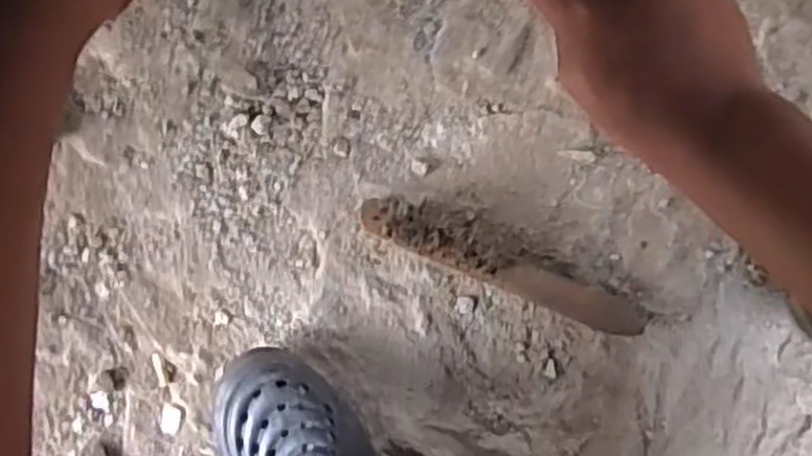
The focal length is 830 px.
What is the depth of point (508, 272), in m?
0.648
